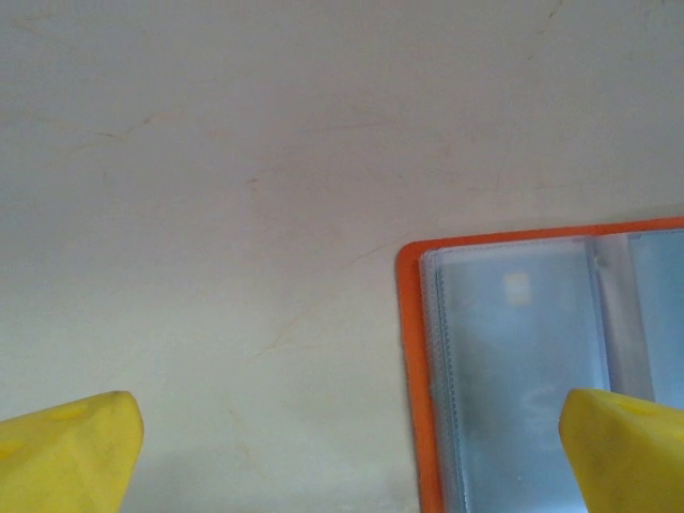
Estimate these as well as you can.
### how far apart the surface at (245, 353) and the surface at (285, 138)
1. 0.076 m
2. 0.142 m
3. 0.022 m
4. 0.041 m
1

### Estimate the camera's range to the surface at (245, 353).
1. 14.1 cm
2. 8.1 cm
1

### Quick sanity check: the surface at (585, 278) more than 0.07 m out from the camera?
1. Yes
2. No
1

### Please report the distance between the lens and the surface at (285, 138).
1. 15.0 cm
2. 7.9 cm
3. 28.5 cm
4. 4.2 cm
1

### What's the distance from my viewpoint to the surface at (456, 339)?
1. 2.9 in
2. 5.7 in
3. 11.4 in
2

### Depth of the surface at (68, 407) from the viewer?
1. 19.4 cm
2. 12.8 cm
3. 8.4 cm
3

